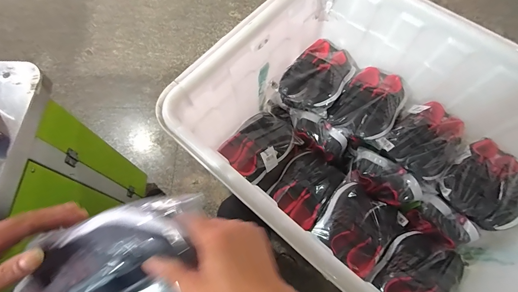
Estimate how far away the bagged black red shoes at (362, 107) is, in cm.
90.4
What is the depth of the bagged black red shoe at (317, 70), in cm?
98.2
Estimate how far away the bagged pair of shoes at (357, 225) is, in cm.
83.0
